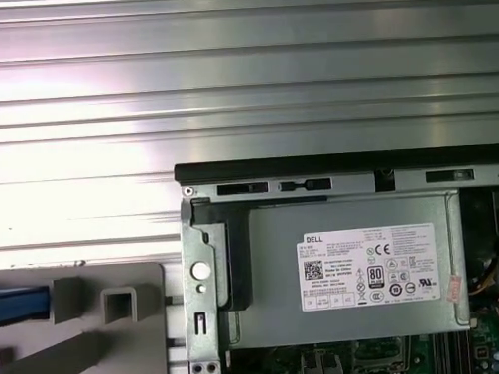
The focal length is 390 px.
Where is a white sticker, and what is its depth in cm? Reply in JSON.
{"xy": [373, 266], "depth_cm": 21.7}
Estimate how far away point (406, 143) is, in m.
0.384
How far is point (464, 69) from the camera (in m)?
0.390
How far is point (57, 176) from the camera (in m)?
0.374
